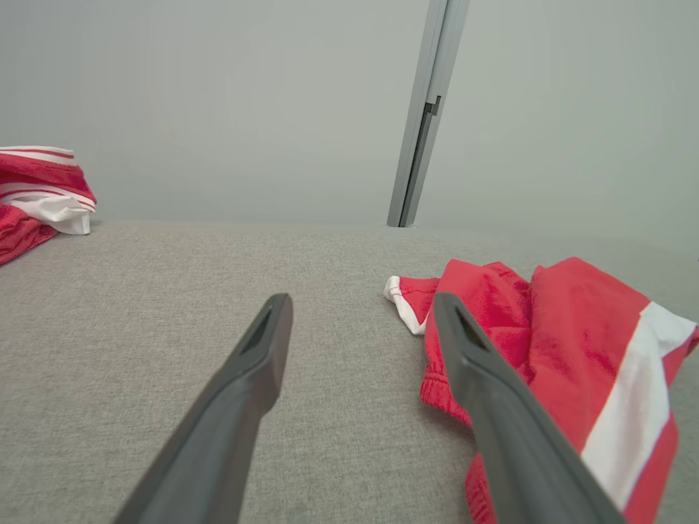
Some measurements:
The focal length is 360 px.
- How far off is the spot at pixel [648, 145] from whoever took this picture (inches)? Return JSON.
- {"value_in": 29.5}
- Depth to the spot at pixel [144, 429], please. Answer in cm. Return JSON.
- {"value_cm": 18.1}
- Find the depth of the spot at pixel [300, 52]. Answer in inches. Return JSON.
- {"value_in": 21.6}
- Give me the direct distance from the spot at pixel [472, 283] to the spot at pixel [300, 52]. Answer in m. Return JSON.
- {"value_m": 0.476}
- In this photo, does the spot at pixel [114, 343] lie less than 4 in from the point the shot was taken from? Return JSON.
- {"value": false}
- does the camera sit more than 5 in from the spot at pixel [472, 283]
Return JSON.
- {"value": true}
